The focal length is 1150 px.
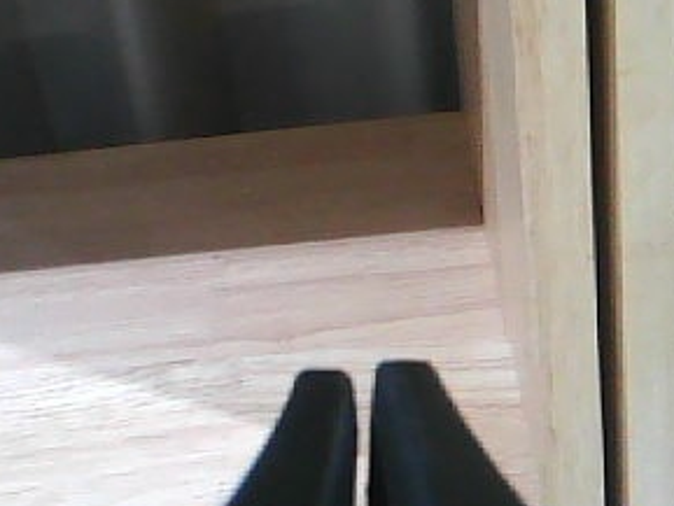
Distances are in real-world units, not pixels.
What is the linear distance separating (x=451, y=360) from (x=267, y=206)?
0.508ft

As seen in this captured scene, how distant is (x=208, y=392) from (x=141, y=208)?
159 mm

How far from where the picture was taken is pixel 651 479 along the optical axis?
0.341m

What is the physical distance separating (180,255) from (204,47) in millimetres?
208

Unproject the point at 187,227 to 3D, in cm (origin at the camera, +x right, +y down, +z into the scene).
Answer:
(-6.7, -1.2, 52.4)

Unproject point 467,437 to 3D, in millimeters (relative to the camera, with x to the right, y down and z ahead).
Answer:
(11, 16, 101)

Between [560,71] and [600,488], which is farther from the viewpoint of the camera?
[600,488]

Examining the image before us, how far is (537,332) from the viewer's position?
0.312 metres

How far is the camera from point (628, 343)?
315 millimetres

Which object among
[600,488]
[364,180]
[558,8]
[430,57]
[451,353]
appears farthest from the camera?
[430,57]

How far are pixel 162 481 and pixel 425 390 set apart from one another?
0.279 m

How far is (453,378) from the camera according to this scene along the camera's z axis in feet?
1.310

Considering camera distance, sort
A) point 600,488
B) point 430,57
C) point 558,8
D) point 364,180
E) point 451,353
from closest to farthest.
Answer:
point 558,8 → point 600,488 → point 451,353 → point 364,180 → point 430,57

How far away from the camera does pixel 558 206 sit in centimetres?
29.1

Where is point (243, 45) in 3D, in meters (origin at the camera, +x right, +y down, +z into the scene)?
(-0.055, -0.122, 0.671)

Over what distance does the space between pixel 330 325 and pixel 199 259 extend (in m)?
0.083

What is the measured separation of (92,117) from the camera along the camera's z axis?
68.9cm

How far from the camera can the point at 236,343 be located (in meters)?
0.438

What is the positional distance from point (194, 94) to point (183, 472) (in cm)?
34.8

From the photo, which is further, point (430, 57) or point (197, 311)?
point (430, 57)

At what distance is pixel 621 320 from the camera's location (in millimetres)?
312

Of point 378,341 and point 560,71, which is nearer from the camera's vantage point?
point 560,71

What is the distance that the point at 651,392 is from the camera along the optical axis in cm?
32.5
